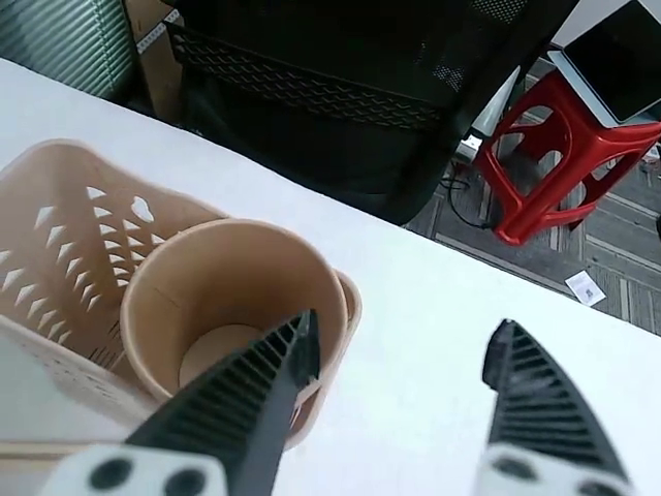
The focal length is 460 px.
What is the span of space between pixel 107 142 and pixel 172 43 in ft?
1.109

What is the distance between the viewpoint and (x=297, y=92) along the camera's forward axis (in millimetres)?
627

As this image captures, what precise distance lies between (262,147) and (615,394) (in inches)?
22.25

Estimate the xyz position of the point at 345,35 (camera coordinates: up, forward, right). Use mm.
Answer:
(251, 550, 7)

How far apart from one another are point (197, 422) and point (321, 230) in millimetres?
306

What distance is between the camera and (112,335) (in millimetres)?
298

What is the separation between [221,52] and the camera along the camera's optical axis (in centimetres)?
62.5

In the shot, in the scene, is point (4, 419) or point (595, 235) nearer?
point (4, 419)

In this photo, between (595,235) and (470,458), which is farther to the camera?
(595,235)

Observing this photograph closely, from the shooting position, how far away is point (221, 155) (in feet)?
1.326

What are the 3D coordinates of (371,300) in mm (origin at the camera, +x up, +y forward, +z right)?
(-41, 368, 25)

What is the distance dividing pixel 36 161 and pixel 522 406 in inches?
8.26

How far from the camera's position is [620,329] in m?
0.413

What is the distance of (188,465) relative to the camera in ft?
0.246

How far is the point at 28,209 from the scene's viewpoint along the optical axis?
0.207 metres

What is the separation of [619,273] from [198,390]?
1.497m

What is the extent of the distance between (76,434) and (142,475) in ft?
0.888

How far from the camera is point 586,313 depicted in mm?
412

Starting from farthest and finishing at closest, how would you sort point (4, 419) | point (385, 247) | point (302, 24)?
point (302, 24)
point (385, 247)
point (4, 419)

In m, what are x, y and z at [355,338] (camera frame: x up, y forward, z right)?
(-0.068, 0.350, 0.012)

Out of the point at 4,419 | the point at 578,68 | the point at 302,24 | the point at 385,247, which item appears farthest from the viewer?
the point at 578,68

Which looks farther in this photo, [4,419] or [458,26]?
[458,26]

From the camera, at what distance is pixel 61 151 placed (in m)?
0.203
